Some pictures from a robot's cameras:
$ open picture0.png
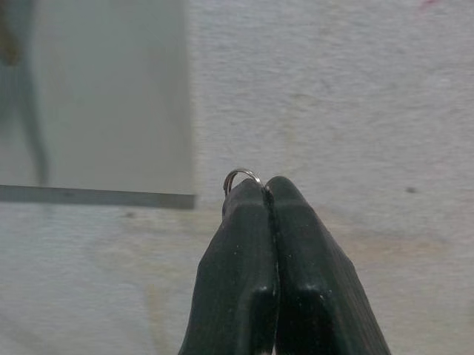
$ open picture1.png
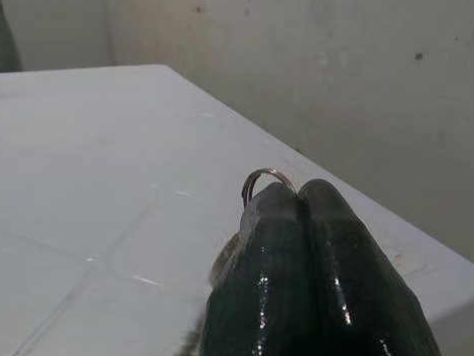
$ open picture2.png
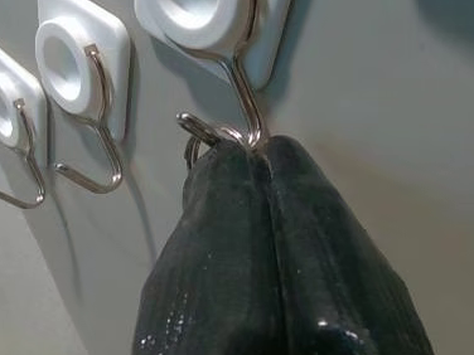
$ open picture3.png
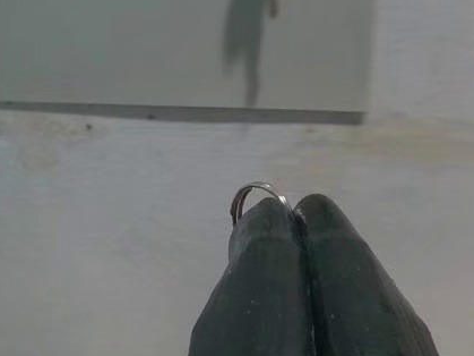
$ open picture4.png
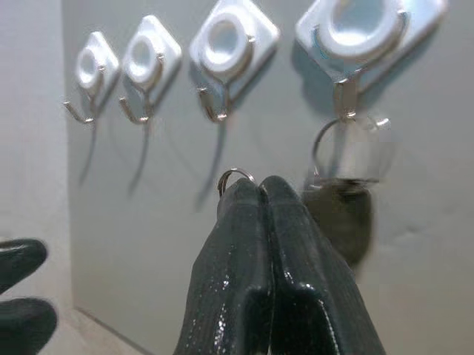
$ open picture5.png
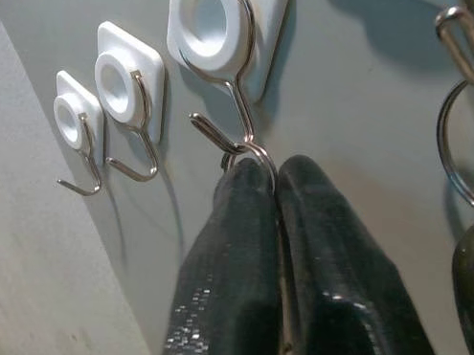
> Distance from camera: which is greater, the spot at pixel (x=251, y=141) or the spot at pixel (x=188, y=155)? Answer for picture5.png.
The spot at pixel (x=188, y=155)
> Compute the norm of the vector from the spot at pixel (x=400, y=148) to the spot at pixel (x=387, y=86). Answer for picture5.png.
Around 1.6 cm
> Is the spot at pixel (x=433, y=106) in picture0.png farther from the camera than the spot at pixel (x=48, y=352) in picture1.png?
No
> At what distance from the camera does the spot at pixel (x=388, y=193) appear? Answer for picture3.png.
Around 30.8 cm
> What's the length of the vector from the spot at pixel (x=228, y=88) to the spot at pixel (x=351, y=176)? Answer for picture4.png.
Around 8.0 cm
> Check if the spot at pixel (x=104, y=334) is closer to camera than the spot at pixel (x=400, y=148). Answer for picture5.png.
No
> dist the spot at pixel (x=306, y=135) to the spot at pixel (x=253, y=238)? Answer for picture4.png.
Around 9.0 cm
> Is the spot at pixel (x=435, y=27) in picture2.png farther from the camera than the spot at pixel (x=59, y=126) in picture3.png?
No
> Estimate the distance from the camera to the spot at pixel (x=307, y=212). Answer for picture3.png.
Around 8.9 cm
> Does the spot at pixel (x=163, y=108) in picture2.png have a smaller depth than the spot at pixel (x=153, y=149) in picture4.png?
Yes
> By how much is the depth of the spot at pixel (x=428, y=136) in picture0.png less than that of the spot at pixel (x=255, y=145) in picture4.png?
3.0 cm
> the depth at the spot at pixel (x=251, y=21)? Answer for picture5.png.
Around 10.1 cm
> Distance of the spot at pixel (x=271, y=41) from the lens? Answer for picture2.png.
Around 10.2 cm
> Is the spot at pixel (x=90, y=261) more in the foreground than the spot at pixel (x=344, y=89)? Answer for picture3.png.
No
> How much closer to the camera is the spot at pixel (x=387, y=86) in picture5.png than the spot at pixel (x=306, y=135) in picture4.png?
5.0 cm
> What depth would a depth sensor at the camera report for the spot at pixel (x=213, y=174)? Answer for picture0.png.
Around 14.9 cm
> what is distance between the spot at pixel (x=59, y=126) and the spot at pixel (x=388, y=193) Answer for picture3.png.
Around 24.3 cm
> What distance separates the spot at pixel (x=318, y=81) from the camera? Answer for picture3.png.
Around 28.8 cm
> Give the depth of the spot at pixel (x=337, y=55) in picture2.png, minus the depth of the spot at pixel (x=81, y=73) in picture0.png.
-3.2 cm
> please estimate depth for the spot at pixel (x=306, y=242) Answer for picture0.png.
Around 6.4 cm
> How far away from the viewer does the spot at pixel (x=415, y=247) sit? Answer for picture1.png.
Around 29.2 cm
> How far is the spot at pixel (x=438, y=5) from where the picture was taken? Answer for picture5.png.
Around 7.4 cm
